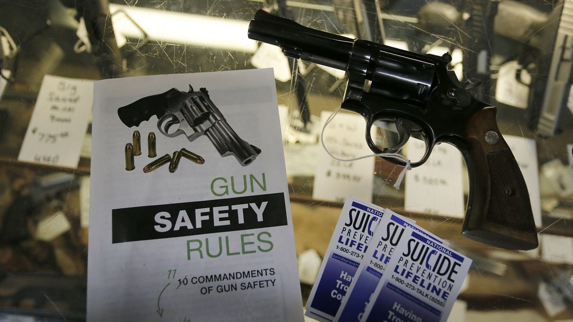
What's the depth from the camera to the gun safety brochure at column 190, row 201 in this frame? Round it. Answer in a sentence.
Measured from the camera, the gun safety brochure at column 190, row 201 is 34 centimeters away.
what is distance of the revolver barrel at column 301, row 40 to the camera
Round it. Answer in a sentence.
By my estimate, the revolver barrel at column 301, row 40 is 34 centimeters from the camera.
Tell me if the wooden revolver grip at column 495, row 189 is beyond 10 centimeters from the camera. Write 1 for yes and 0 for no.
1
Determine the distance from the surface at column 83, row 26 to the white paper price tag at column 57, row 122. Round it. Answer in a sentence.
The estimated distance from the white paper price tag at column 57, row 122 to the surface at column 83, row 26 is 8 centimeters.
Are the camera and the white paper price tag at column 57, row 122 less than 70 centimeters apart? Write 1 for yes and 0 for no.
1
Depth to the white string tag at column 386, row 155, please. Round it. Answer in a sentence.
The photo places the white string tag at column 386, row 155 at a depth of 36 centimeters.
